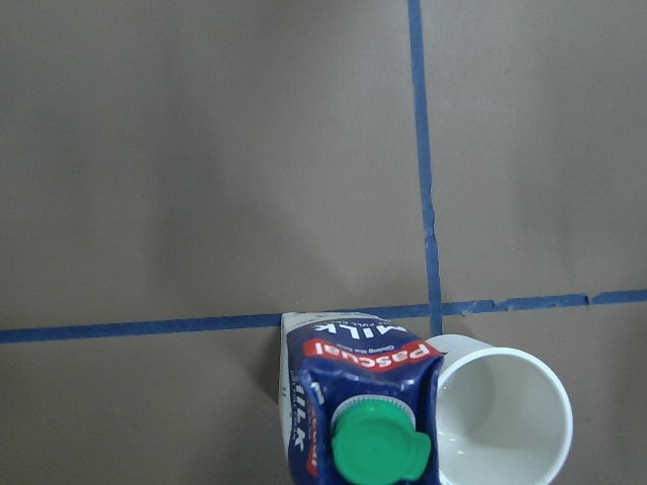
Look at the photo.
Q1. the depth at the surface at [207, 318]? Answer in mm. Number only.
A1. 351

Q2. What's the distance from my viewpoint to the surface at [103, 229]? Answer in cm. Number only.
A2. 34.6

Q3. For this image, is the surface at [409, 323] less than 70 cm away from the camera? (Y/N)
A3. Y.

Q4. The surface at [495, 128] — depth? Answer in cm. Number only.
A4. 37.8

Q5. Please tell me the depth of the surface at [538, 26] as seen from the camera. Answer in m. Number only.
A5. 0.384

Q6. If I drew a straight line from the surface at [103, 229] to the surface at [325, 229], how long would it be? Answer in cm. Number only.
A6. 16.4

